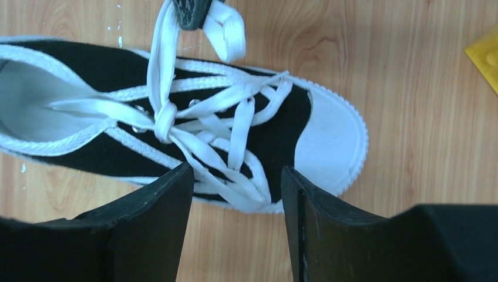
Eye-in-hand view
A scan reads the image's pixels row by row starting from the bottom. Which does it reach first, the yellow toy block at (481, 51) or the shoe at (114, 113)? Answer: the shoe
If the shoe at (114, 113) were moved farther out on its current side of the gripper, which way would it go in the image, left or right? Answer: left
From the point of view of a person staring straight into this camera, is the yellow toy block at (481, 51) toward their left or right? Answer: left
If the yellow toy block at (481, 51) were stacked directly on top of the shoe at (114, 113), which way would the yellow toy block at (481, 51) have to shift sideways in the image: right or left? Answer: left
